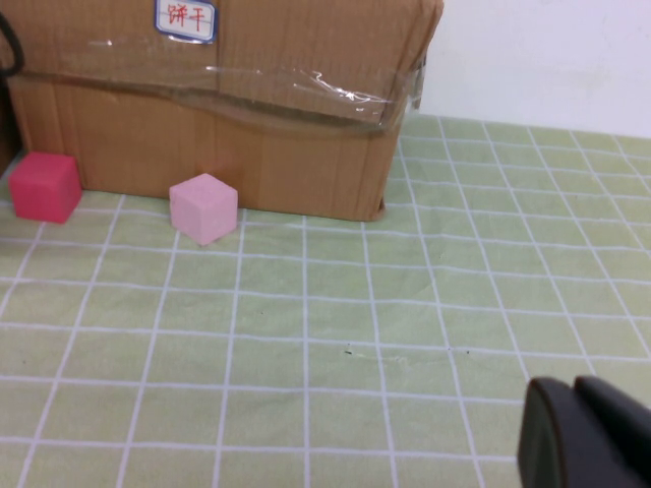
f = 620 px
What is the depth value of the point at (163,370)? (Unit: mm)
387 millimetres

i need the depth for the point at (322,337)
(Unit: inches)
17 inches

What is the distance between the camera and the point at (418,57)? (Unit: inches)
17 inches

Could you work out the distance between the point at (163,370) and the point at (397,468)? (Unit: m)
0.15 metres

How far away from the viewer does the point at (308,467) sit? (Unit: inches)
14 inches

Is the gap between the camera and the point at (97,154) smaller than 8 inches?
No

